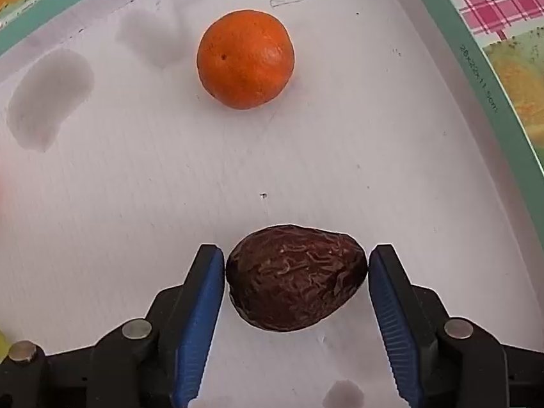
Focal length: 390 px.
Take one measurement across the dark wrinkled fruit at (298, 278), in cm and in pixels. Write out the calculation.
Physical size ≈ 3.2 cm
Edge pixels: (285, 225), (310, 325)
Size in the image = sqrt((310 - 285)^2 + (325 - 225)^2) = 103 px
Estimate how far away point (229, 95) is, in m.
0.136
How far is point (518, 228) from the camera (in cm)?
13.1
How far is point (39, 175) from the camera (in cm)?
16.0
